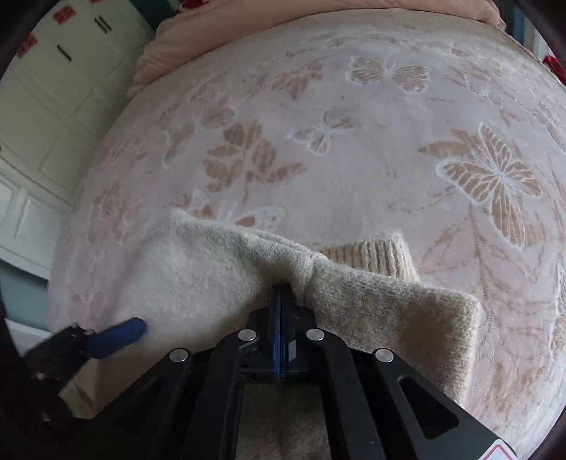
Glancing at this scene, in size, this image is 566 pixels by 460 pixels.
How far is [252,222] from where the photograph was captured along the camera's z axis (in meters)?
0.180

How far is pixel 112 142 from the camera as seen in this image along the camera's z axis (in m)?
0.462

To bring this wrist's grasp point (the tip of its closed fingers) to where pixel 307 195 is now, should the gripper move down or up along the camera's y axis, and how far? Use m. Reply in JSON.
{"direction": "up", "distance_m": 0.070}

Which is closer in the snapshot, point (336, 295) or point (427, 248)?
point (336, 295)

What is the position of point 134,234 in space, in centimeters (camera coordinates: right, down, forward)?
(-18.9, -0.3, 23.0)

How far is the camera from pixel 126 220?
0.825 feet

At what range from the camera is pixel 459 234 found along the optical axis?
121 millimetres

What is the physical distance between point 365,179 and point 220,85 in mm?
342

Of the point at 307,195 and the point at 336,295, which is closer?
the point at 336,295

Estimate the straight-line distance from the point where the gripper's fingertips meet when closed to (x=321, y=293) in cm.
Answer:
3.8

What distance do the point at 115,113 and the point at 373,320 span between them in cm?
184.0

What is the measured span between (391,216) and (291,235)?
7.5 cm

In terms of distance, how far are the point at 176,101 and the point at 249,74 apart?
19.1 centimetres

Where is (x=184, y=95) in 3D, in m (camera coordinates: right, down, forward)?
(-0.221, -0.313, 0.373)

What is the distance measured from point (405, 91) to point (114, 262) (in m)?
0.421

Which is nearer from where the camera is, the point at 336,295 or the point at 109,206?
the point at 336,295

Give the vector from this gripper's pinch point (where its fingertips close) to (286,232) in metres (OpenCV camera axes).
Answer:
(0.000, -0.040, 0.037)

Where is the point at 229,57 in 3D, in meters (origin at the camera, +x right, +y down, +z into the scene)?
(-0.139, -0.452, 0.400)

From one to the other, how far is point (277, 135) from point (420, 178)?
0.145 metres

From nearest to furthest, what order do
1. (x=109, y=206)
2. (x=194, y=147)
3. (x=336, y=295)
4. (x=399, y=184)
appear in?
(x=336, y=295), (x=399, y=184), (x=194, y=147), (x=109, y=206)

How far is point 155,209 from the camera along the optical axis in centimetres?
23.3

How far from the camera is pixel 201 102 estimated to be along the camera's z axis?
317mm

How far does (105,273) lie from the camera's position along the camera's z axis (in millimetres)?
220

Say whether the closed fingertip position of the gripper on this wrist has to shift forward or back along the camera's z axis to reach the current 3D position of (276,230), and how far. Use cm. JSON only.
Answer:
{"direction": "forward", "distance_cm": 4.0}

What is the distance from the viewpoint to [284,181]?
185 mm

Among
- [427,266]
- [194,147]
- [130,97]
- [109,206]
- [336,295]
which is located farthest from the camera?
[130,97]

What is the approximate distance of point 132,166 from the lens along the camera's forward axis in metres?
0.321
